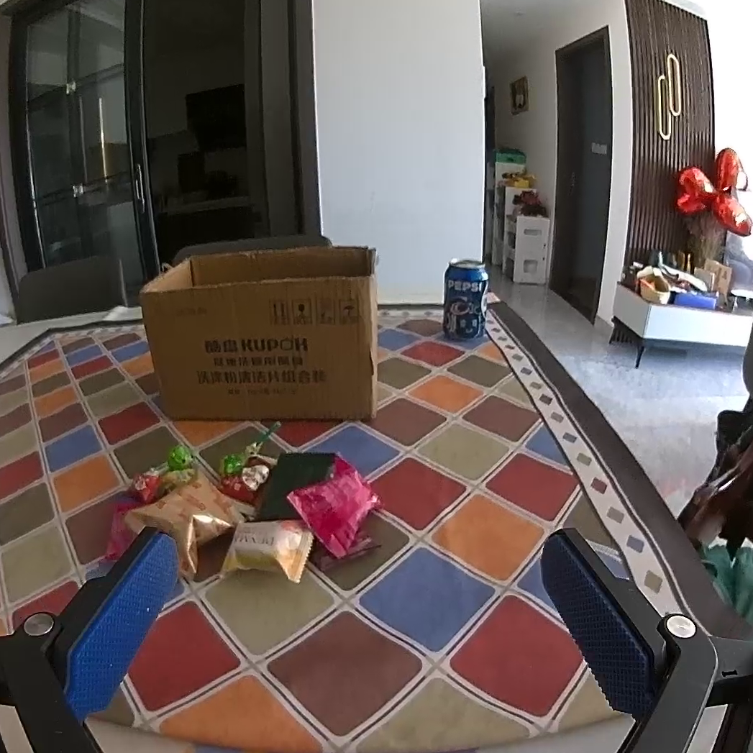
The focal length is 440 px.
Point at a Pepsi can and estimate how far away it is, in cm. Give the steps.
Position in the image: (467, 277)
Edges: (464, 340), (467, 260)
Size in pixels = sqrt((467 - 464)^2 + (340 - 260)^2) = 80 px
Real size: about 11.4 cm
Depth = focal length * real size / size in pixels = 440 * 11.4 / 80 = 62.7 cm
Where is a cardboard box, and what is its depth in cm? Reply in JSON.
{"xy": [254, 333], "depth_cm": 40.0}
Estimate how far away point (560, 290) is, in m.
3.34
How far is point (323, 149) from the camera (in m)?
1.36
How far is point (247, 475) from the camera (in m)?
0.35
